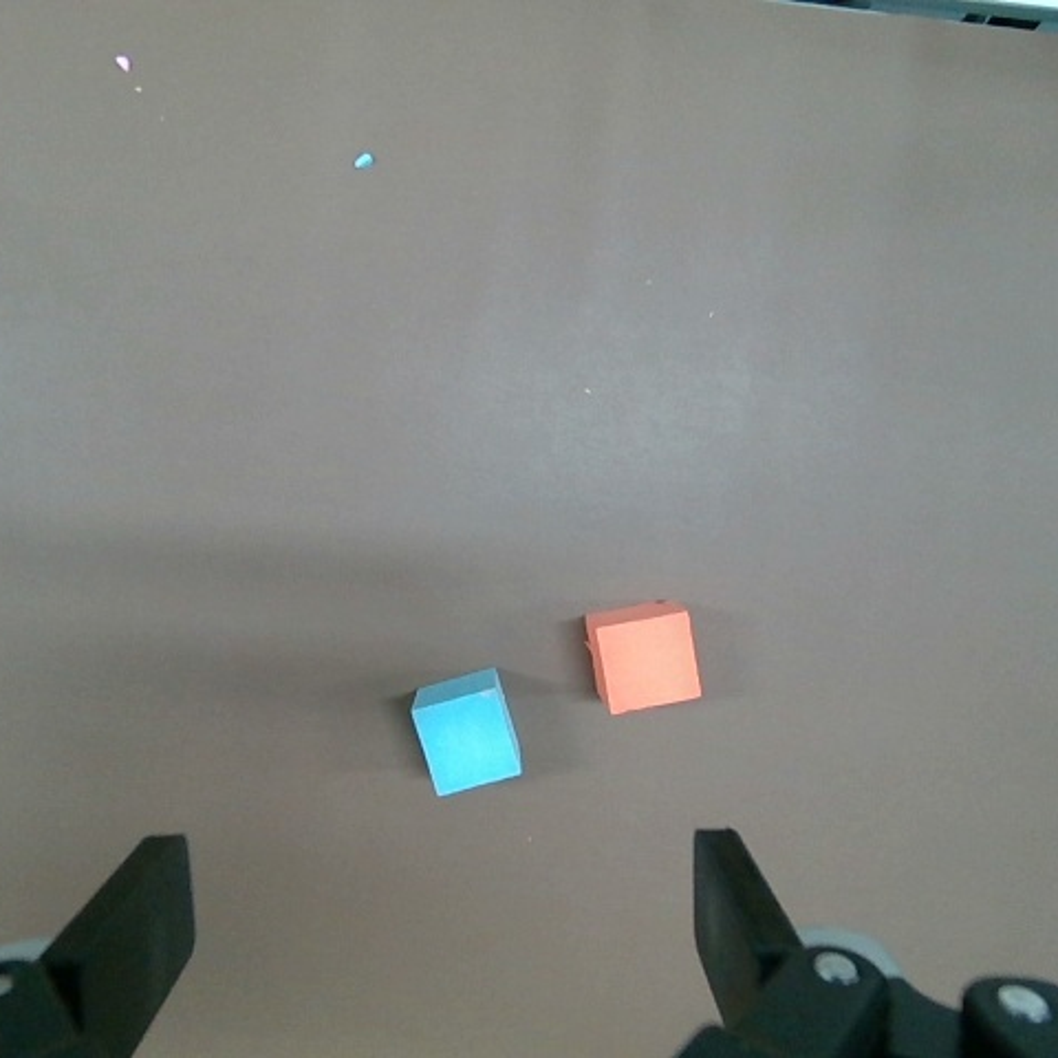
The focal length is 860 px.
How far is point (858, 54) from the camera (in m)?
0.59
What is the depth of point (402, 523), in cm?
60.7
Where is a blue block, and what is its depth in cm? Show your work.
Position in the image: (459, 715)
Edges: (421, 745), (510, 720)
Span in pixels = sqrt((510 - 421)^2 + (745 - 720)^2) = 92 px
Real span: about 6.1 cm
Distance from the camera = focal length * real span / span in pixels = 860 * 6.1 / 92 = 57.0 cm
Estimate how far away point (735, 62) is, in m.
0.59
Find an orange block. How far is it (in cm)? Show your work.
Position in the image: (640, 644)
Edges: (594, 665), (692, 647)
Span in pixels = sqrt((692 - 594)^2 + (665 - 647)^2) = 100 px
Real span: about 6.5 cm
Distance from the camera = focal length * real span / span in pixels = 860 * 6.5 / 100 = 55.9 cm
